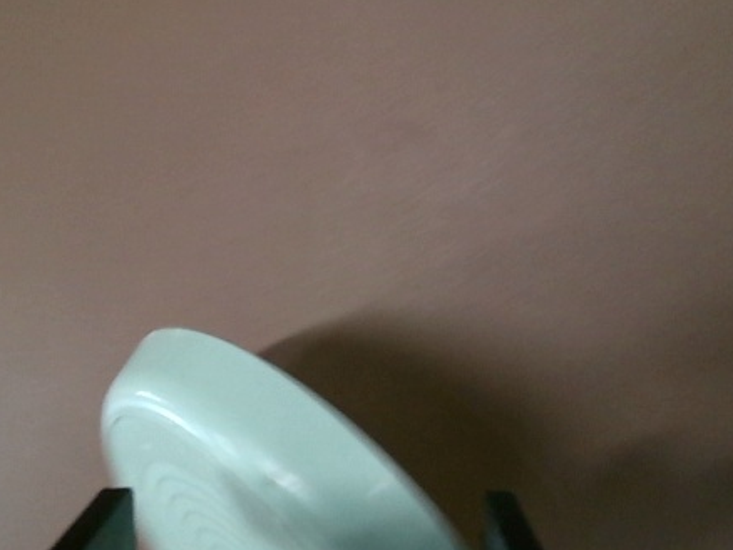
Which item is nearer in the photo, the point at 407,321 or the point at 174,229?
the point at 407,321

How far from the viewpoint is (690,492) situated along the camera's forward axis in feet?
0.686

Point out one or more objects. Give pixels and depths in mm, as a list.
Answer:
- green plate (295,510): 158 mm

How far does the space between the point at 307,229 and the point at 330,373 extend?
5.9 centimetres

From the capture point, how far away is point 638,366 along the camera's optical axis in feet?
0.699

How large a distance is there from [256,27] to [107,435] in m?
0.169

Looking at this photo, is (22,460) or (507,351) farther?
(22,460)

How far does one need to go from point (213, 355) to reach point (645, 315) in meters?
0.136

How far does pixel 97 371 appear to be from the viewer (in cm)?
31.4

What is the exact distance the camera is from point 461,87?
9.02 inches

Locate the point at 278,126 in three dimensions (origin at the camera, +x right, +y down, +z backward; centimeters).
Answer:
(-3.6, -6.1, -26.3)

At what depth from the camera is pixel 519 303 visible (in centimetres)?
22.7

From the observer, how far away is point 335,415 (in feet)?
0.549

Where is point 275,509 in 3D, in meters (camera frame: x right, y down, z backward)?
(-0.022, 0.058, -0.159)

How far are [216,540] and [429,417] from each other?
0.292 feet

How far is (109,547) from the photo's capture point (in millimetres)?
130

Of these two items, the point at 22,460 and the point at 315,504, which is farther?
the point at 22,460

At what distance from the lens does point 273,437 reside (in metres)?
0.164
